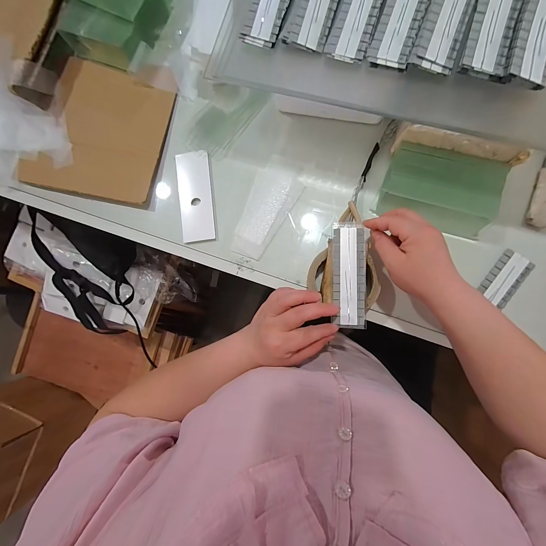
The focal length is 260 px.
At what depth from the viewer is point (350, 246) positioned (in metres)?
0.339

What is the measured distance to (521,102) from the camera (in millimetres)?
277

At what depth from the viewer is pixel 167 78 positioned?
0.443m

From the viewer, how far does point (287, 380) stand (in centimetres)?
29.1

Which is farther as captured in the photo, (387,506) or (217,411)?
(217,411)

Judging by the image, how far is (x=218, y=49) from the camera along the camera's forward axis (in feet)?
1.017

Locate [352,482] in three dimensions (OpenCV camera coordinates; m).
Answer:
(0.066, 0.175, 0.214)

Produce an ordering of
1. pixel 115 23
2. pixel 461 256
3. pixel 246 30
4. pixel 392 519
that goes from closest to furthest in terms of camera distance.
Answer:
pixel 392 519 < pixel 246 30 < pixel 461 256 < pixel 115 23

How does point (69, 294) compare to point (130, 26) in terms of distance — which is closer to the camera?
point (130, 26)

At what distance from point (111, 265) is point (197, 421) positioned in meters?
0.473

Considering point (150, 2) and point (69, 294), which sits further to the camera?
point (69, 294)

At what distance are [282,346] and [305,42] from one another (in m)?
0.345

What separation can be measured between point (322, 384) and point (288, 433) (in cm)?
6.9

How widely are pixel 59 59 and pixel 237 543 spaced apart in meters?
0.715

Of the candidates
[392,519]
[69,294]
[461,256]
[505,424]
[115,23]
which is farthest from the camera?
[69,294]

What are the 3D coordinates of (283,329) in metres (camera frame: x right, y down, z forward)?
(0.012, 0.066, 0.302)

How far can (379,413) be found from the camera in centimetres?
26.0

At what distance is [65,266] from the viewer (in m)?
0.599

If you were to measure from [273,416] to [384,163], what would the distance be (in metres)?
0.372

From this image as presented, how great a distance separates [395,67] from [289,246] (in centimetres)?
23.9

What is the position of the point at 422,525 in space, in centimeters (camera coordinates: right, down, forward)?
(10.6, 17.9, 18.2)

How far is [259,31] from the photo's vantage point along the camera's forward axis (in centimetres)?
29.4

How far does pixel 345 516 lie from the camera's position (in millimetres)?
192
